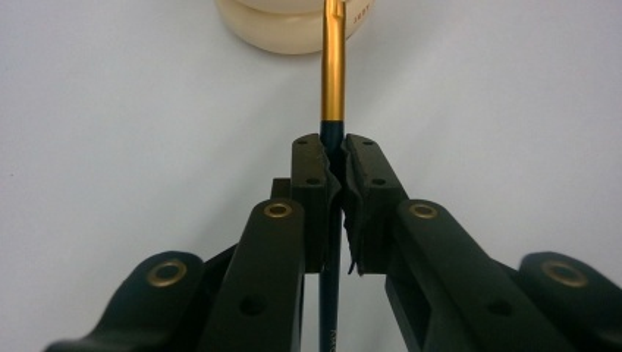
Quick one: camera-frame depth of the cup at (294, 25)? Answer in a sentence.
The camera is separated from the cup at (294, 25) by 6.9 inches.
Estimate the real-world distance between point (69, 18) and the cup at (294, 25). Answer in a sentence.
A string stretched from point (69, 18) to the cup at (294, 25) would measure 6.6 inches.
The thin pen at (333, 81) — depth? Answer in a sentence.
The distance between the camera and the thin pen at (333, 81) comes out to 3.8 inches.
